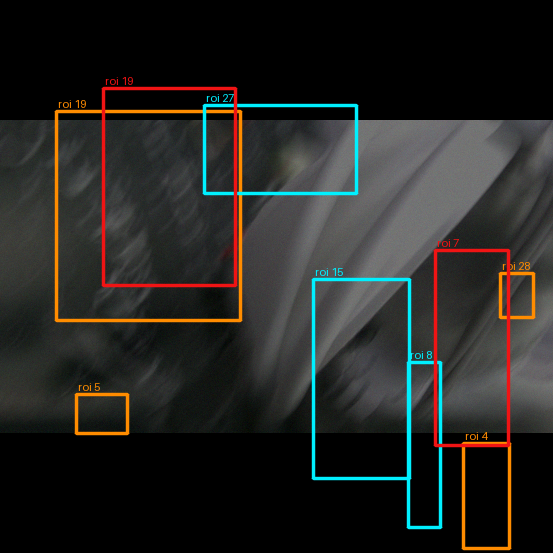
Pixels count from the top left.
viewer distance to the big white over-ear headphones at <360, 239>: 82 mm
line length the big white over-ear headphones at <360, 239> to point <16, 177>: 357 mm
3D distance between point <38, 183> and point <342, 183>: 352 mm
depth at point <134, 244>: 414 mm
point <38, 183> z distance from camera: 343 mm
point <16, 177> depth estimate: 329 mm
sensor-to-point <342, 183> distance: 86 mm
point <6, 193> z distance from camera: 321 mm
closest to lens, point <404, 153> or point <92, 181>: Point <404, 153>
